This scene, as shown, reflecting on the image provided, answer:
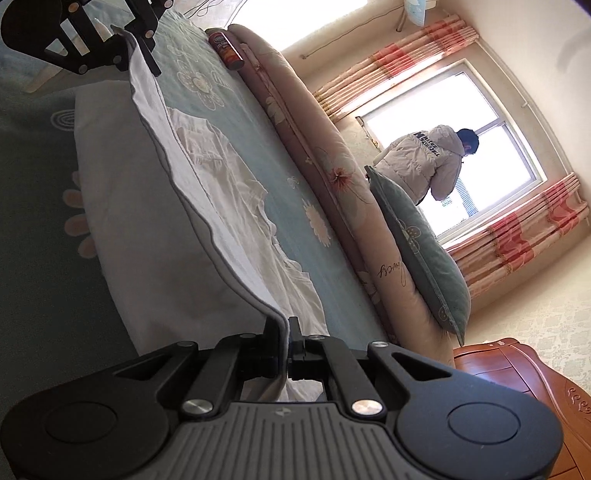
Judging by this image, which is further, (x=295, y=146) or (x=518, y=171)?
(x=518, y=171)

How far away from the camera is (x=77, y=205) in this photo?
18.4 cm

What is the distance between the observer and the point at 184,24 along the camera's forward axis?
804 millimetres

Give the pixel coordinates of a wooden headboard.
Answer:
(551, 392)

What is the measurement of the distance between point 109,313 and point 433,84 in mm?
3092

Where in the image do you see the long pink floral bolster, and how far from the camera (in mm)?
(324, 155), 954 mm

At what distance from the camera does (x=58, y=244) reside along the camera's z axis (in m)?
0.15

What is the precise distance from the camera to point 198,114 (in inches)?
19.02

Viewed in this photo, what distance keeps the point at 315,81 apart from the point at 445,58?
1370 millimetres

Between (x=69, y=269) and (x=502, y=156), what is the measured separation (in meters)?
3.04

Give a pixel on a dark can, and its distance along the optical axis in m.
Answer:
[226, 47], 0.919 m

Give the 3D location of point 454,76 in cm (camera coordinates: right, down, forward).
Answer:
(161.8, -167.2, 224.7)

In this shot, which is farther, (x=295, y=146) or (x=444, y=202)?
(x=444, y=202)

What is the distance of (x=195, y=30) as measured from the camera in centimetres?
90.3

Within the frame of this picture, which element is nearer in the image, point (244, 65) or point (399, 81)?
point (244, 65)

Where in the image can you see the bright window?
(497, 147)

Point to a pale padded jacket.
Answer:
(421, 163)

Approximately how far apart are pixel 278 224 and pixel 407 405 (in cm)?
50.2

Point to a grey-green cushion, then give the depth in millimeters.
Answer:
[421,244], 948 millimeters

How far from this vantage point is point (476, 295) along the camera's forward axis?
6.586 feet

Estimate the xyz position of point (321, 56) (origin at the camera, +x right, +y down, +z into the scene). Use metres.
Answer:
(0.273, -1.780, 2.378)

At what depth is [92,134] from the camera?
0.14 m

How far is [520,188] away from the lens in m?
2.07
